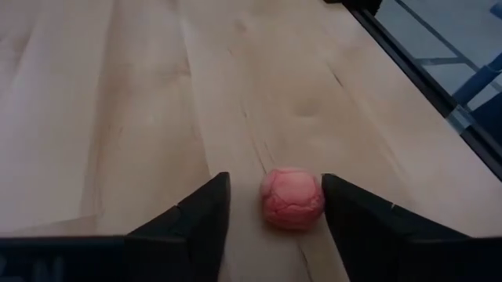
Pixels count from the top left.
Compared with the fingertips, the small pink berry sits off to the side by 0.5 centimetres to the right.
